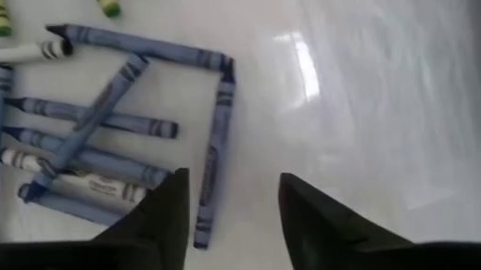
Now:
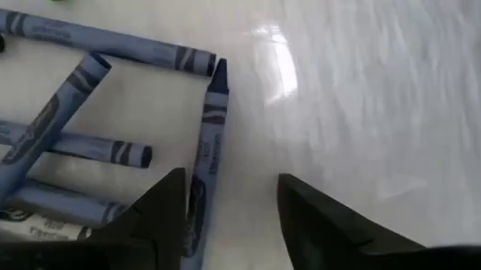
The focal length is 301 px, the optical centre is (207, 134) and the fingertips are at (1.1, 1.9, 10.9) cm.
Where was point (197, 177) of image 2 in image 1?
[211, 146]
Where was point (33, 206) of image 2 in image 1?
[92, 165]
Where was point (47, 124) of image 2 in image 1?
[102, 105]
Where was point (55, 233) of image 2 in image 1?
[106, 185]
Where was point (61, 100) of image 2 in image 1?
[114, 87]
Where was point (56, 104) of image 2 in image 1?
[110, 90]
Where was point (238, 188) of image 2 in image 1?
[245, 163]
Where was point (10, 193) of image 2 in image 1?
[76, 155]
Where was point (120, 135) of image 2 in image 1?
[154, 115]
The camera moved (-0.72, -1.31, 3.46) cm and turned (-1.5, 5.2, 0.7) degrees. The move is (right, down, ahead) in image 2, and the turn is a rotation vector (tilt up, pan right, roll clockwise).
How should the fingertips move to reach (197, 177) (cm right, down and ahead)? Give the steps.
In image 1: (211, 146)
Lens distortion: small
With the camera's turn undone = (211, 146) rotated by (1.5, -5.2, -0.7) degrees = (184, 138)
Disparity in y = 138 - 177 = -39 px
Pixels from centre = 138 - 134 = 4 px
Depth = (focal length * move down - pixels from centre * move ahead) / disparity = (301 * (-1.31) - 4 * 3.46) / (-39) = (-394.31 - 13.84) / (-39) = -408.15 / (-39) = 10.5 cm
Right of the camera = (x - centre x) * depth / focal length = (197 - 207) * 10.5 / 301 = -0.3 cm
Down from the camera = (y - centre y) * depth / focal length = (177 - 134) * 10.5 / 301 = 1.5 cm
Offset = (right, down, depth) - fingertips = (-0.3, 1.5, 10.5) - (1.1, 1.9, 10.9) = (-1.4, -0.4, -0.4) cm
Between the fingers? yes
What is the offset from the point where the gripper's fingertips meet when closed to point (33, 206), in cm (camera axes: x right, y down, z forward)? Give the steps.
In image 1: (92, 165)
Lens distortion: small
With the camera's turn undone = (92, 165) rotated by (1.5, -5.2, -0.7) degrees = (60, 160)
Disparity in y = 160 - 206 = -46 px
Pixels from centre = 160 - 134 = 26 px
Depth = (focal length * move down - pixels from centre * move ahead) / disparity = (301 * (-1.31) - 26 * 3.46) / (-46) = (-394.31 - 89.96) / (-46) = -484.27 / (-46) = 10.5 cm
Right of the camera = (x - centre x) * depth / focal length = (33 - 207) * 10.5 / 301 = -6.1 cm
Down from the camera = (y - centre y) * depth / focal length = (206 - 134) * 10.5 / 301 = 2.5 cm
Offset = (right, down, depth) - fingertips = (-6.1, 2.5, 10.5) - (1.1, 1.9, 10.9) = (-7.2, 0.6, -0.4) cm
Between the fingers? no
